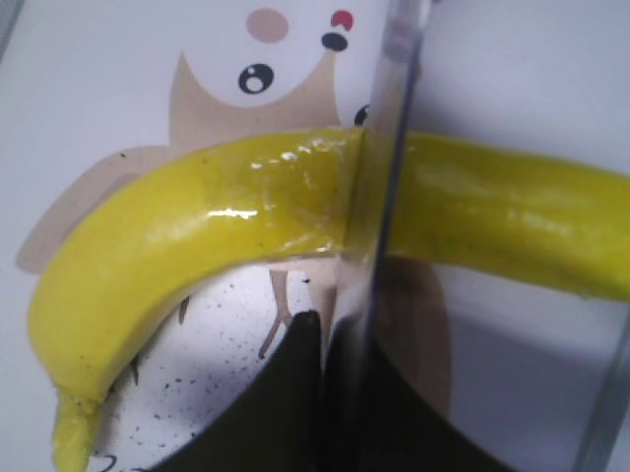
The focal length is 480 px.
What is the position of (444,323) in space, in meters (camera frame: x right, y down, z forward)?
(0.034, 0.027, 0.131)

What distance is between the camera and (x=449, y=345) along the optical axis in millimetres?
131

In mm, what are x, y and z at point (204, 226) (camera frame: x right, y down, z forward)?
(-25, 1, 104)

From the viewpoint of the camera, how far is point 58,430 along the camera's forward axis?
125 millimetres

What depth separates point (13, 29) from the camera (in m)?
0.142

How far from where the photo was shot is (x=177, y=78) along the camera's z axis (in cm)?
13.7

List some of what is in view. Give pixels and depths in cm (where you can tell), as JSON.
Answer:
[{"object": "banana", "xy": [197, 236], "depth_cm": 10.5}, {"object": "blade", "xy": [379, 177]}]

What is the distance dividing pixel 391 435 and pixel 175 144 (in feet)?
0.325

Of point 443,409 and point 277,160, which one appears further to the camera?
point 443,409

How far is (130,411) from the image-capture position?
0.449 feet

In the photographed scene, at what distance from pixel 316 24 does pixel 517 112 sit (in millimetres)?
60

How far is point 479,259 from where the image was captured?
105mm

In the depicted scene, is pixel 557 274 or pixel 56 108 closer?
pixel 557 274

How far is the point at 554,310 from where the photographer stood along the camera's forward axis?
0.425 feet

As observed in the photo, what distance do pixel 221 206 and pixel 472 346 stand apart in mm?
77

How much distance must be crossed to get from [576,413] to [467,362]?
0.031 m

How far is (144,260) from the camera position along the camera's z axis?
0.107 meters
